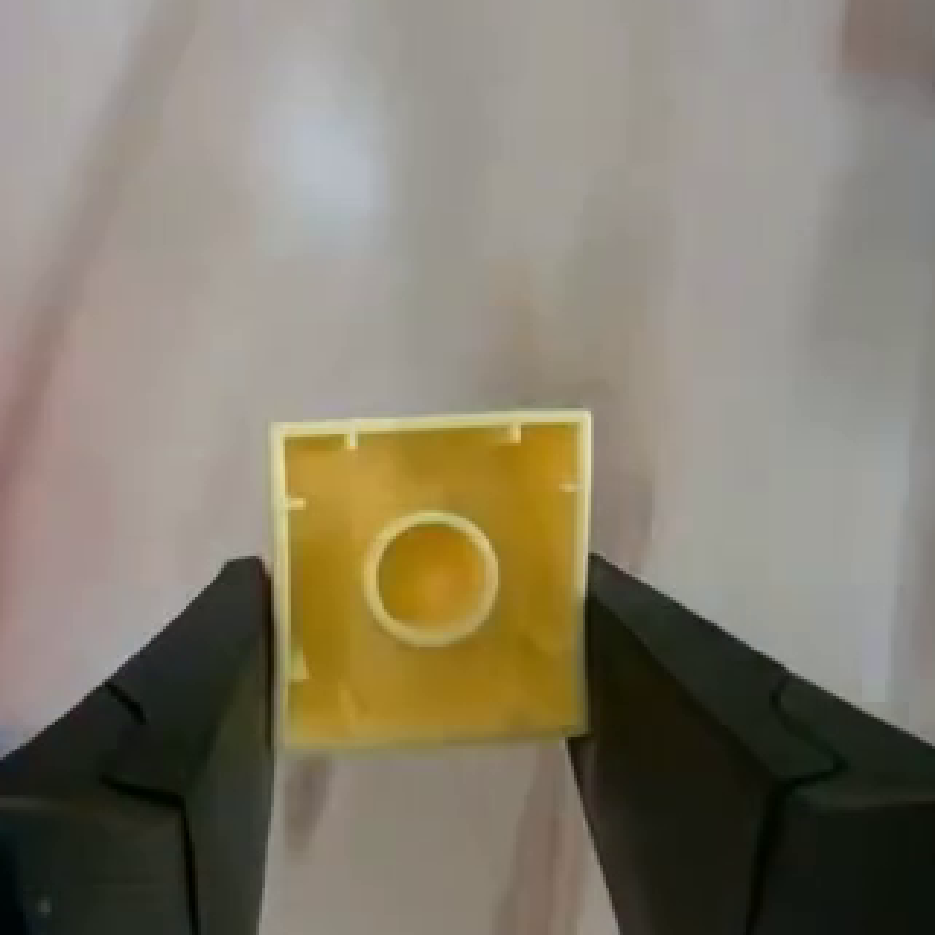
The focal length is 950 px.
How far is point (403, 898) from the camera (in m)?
0.15
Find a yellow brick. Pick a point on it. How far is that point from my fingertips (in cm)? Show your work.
Where the fingertips would meet: pixel (436, 611), depth ≈ 10.9 cm
Yellow brick: pixel (432, 575), depth ≈ 9.2 cm
Ahead = object depth − fingertip depth = 9.2 − 10.9 = -1.7 cm
Right of the fingertips ≈ -0.2 cm
Down from the fingertips ≈ -0.6 cm
Total distance = √(ahead² + right² + down²) = √((-1.7)² + (-0.2)² + (-0.6)²) = 1.8 cm
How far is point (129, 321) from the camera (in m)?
0.19
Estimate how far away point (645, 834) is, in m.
0.08
